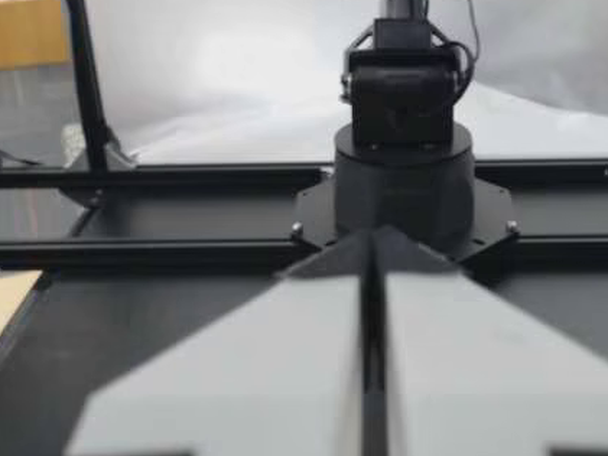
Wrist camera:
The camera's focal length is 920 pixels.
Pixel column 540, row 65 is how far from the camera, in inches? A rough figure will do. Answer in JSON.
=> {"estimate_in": 44}
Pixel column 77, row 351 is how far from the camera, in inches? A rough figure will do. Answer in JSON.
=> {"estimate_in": 26}
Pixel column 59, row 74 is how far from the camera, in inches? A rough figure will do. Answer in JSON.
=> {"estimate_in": 120}
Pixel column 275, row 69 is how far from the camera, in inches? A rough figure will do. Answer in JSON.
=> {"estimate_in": 43}
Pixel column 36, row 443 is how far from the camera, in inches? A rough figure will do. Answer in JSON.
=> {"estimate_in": 22}
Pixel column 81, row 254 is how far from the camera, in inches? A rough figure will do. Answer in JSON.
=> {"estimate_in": 30}
